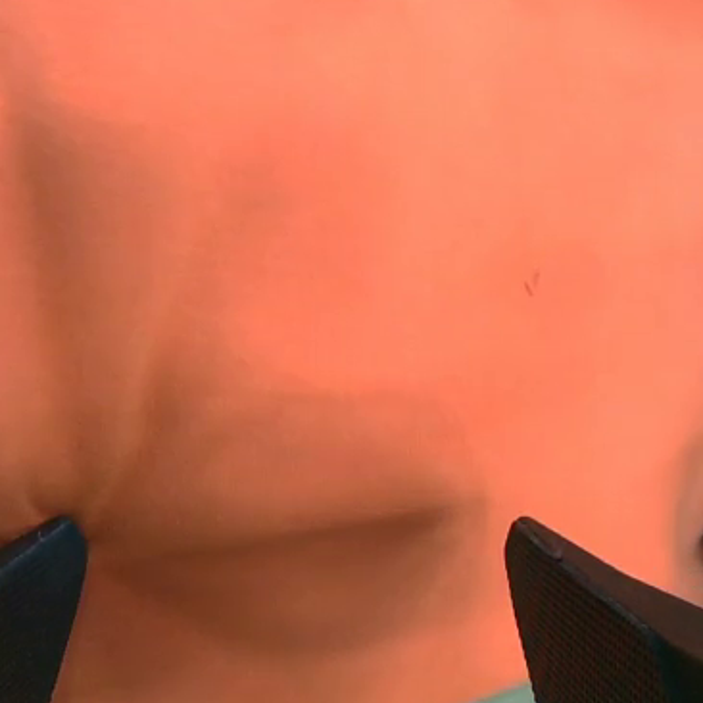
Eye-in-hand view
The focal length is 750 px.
With respect to the fingers, the orange cloth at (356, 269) is located on the right.
For the fingertips to be even with the orange cloth, the arm must advance 5.5 cm.
